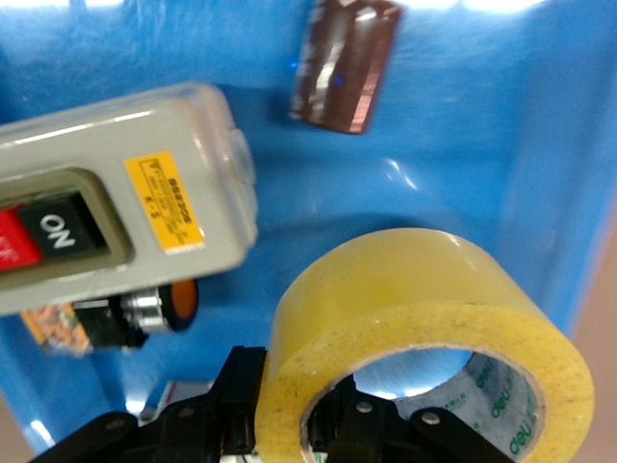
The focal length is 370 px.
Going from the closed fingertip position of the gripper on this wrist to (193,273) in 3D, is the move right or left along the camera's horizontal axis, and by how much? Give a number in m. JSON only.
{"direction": "left", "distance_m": 0.028}

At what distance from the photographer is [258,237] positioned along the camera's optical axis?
0.17 metres

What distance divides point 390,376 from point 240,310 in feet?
0.29

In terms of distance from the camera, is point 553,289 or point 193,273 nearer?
point 193,273

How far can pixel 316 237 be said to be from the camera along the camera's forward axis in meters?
0.17

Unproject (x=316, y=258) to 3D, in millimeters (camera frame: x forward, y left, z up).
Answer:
(178, -2, -11)

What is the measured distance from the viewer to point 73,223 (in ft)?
0.36

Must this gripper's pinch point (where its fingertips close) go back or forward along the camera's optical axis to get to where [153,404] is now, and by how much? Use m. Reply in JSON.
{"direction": "forward", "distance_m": 0.057}

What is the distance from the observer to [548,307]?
163mm

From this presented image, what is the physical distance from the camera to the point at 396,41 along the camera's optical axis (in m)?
0.14

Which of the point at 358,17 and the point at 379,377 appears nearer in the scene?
the point at 358,17

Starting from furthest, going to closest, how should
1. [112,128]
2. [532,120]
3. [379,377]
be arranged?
[379,377]
[532,120]
[112,128]

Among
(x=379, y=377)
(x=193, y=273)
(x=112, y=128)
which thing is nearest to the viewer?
(x=112, y=128)

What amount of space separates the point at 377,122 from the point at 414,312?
8.7 cm

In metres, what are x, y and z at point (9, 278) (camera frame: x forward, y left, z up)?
(0.119, 0.097, -0.014)

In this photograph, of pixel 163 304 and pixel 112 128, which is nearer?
pixel 112 128

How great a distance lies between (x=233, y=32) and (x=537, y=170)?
0.432 ft

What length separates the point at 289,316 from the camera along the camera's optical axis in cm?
11.6

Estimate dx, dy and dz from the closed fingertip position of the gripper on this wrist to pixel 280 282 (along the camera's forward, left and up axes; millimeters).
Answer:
(20, 5, 39)

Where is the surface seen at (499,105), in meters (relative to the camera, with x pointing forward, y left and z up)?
(0.148, -0.075, 0.052)

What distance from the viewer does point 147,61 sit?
0.455 feet

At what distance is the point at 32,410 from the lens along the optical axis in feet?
0.58

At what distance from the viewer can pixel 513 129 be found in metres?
0.15

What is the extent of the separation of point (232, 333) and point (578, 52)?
19.2 centimetres

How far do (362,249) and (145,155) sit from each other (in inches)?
2.80

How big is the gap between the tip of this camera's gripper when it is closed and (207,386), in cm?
7.2

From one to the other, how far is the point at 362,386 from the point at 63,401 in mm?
156
